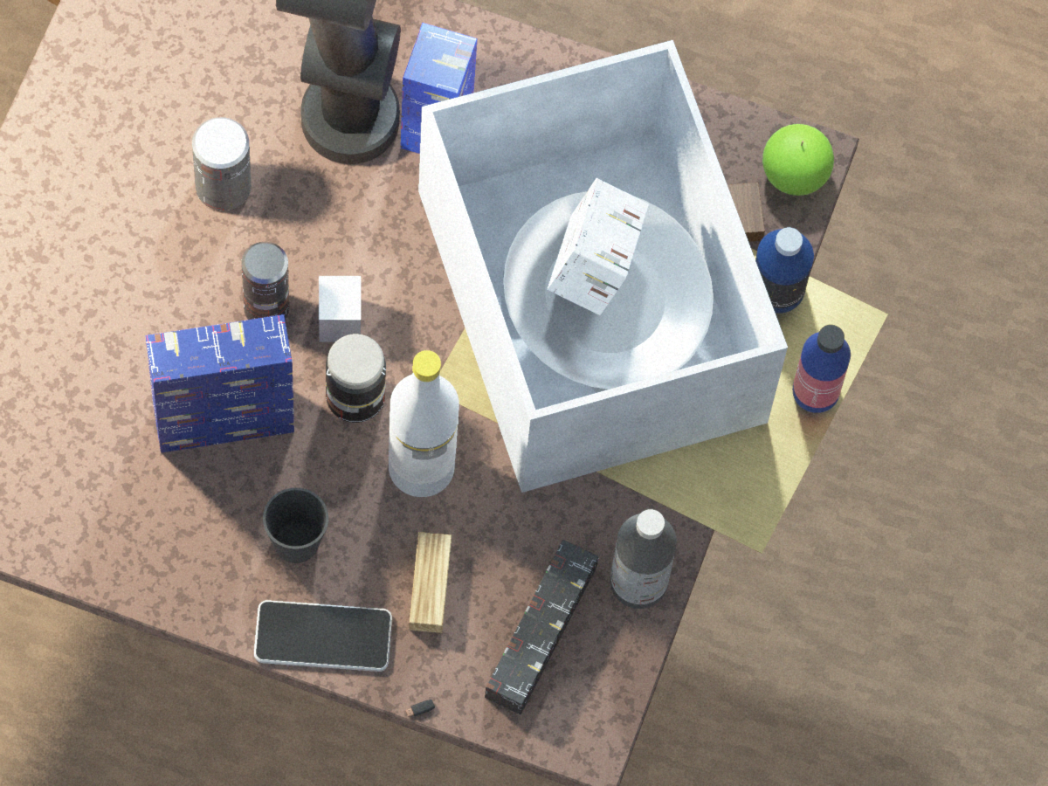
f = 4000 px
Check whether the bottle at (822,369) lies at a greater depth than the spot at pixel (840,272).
nope

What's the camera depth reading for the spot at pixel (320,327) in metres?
4.62 m

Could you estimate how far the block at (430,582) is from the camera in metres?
4.52 m

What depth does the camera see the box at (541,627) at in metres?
4.49 m

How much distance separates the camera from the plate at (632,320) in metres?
4.57 m

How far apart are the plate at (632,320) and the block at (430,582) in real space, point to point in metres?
0.38 m

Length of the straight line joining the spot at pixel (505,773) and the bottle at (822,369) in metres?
1.03 m

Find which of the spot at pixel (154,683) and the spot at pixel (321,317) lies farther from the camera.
the spot at pixel (154,683)

